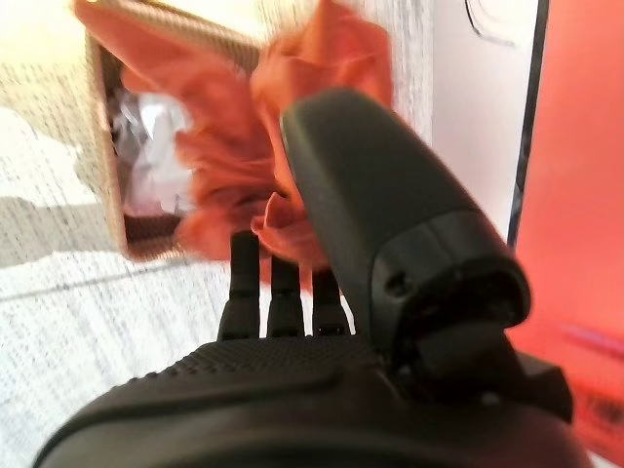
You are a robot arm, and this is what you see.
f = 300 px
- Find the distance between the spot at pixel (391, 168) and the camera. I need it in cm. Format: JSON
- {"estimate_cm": 6.3}
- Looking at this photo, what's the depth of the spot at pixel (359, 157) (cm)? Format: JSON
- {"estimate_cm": 6.7}
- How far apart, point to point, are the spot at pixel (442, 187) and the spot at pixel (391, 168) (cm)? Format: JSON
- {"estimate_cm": 1.1}
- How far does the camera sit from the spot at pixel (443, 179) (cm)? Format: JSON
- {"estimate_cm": 6.0}
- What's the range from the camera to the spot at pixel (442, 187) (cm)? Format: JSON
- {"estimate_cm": 5.9}
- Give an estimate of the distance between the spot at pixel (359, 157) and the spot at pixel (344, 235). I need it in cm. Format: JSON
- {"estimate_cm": 1.9}
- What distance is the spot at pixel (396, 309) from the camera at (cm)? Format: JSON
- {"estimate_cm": 5.1}
